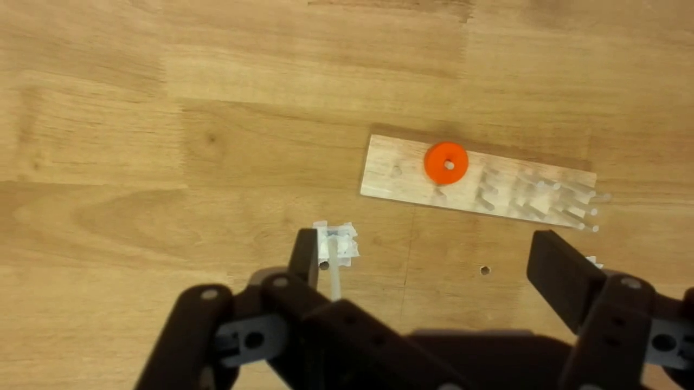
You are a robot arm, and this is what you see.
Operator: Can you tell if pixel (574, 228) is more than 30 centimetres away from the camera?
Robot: yes
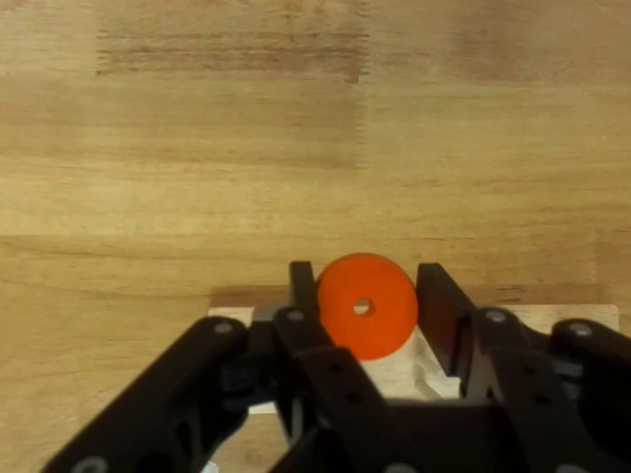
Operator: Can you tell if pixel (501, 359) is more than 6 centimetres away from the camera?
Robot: yes
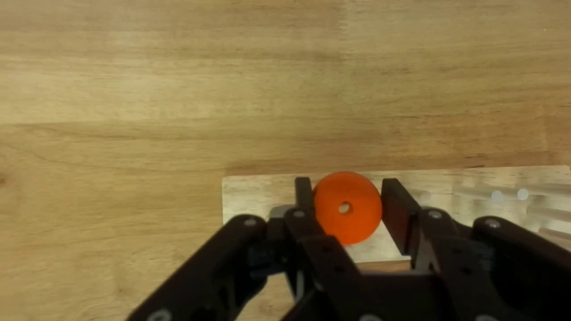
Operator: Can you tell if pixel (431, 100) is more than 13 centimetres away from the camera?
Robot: yes
